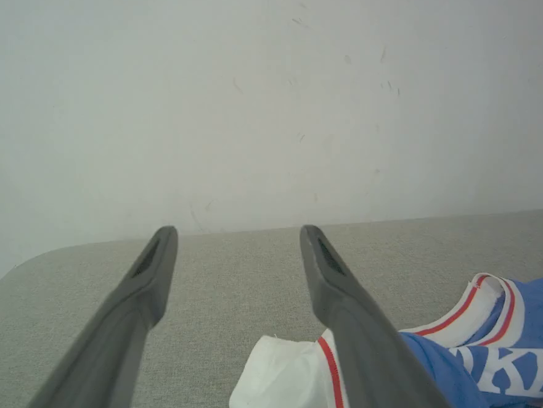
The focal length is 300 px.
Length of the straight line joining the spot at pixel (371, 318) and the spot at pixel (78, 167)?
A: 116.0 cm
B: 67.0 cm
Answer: B
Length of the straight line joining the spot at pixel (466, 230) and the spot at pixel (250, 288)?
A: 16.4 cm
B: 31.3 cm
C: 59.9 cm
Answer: B
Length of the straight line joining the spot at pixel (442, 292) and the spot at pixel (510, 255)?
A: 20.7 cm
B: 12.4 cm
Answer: B
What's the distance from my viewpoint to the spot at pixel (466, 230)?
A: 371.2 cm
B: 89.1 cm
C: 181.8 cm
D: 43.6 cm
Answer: D
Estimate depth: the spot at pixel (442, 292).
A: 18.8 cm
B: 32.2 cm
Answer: B
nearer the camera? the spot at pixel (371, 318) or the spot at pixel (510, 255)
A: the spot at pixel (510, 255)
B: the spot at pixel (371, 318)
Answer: B
